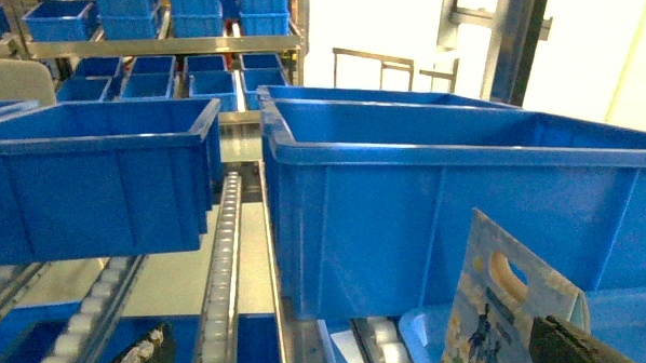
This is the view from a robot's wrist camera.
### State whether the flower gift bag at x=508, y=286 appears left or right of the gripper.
Right for the flower gift bag at x=508, y=286.

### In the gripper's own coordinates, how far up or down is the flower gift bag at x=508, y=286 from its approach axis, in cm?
The gripper should go 9.3 cm down.

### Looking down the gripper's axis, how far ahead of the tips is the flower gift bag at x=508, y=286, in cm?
It's 14.2 cm.

